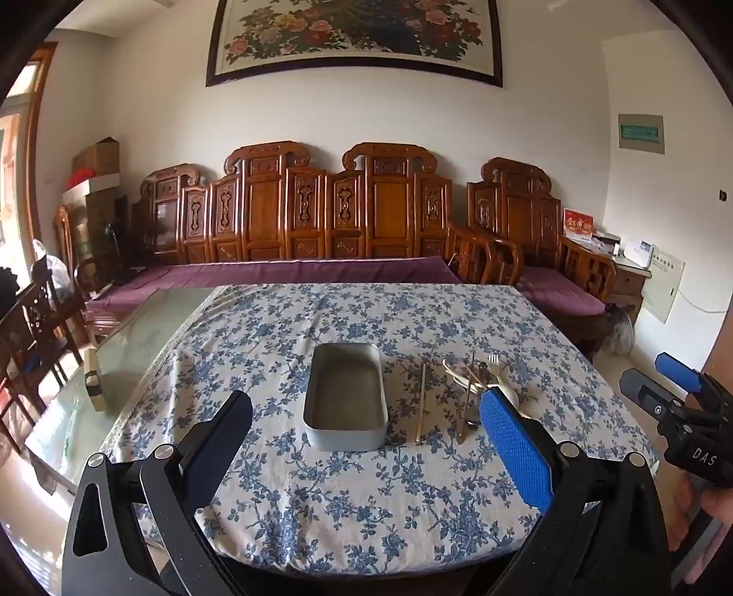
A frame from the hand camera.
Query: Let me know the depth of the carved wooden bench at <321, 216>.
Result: ~57.4 inches
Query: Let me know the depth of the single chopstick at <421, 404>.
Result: ~18.4 inches
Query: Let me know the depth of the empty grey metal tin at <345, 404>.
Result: ~18.5 inches
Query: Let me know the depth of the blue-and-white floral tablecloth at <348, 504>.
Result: ~12.0 inches
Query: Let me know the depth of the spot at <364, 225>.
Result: ~58.2 inches
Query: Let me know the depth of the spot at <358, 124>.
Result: ~52.2 inches
